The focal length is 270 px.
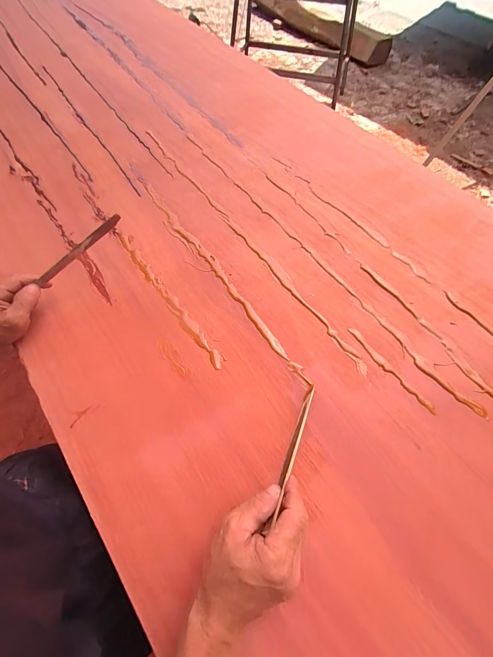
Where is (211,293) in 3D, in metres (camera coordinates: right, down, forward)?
(-0.057, -0.057, 0.444)

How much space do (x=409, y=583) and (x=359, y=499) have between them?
8.4 cm

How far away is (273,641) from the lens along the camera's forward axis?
278 mm

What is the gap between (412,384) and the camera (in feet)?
1.227

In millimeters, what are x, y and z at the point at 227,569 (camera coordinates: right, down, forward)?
(-17, 210, 239)

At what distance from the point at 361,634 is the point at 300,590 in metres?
0.067

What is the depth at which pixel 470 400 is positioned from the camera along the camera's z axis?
0.364 m

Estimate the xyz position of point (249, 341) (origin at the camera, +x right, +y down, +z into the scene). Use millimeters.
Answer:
(5, 20, 407)

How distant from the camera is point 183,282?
45.2 centimetres

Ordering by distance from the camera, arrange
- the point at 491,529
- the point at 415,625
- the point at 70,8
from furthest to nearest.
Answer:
1. the point at 70,8
2. the point at 491,529
3. the point at 415,625

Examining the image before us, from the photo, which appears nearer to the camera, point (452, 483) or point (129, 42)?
point (452, 483)

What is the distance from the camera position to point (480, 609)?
0.281 m

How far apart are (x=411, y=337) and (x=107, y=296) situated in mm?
474

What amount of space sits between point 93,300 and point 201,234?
8.35 inches

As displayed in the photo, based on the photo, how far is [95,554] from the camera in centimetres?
35.8

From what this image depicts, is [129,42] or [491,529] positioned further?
[129,42]

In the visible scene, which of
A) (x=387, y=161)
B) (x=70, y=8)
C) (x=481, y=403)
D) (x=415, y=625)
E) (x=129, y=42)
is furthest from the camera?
(x=70, y=8)

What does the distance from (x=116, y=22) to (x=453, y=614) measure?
141.9 centimetres

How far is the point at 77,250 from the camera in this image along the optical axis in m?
0.404

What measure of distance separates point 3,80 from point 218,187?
2.298 ft

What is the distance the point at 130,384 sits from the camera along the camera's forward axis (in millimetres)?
393

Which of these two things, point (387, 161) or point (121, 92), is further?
point (121, 92)

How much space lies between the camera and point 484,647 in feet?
0.884
